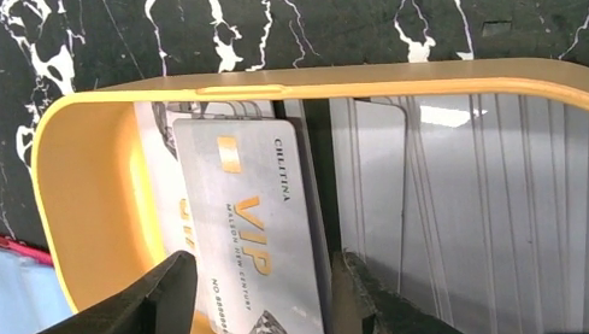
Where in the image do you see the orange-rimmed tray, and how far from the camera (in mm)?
(64,183), 184 mm

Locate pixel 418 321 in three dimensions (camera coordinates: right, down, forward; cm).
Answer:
(2.1, 2.6, 8.8)

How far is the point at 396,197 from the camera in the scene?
138 millimetres

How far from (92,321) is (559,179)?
0.10m

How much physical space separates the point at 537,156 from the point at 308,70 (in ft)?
0.20

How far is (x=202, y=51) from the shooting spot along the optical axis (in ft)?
0.59

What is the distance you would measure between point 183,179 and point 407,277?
3.31 inches

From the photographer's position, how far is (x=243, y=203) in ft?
0.52

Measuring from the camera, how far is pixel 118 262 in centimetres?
20.5

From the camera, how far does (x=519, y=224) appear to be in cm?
12.4

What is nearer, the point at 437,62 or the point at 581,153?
the point at 581,153

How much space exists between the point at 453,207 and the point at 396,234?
18mm

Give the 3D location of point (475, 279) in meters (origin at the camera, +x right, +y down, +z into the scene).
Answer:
(0.047, 0.029, 0.133)

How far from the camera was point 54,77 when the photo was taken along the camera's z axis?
0.22 metres

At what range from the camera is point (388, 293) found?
0.10 m

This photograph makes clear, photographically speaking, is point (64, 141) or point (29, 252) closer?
point (64, 141)

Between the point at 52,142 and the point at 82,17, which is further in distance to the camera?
the point at 82,17

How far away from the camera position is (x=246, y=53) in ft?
0.56

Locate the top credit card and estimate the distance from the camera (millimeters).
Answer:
(258, 238), 160 millimeters
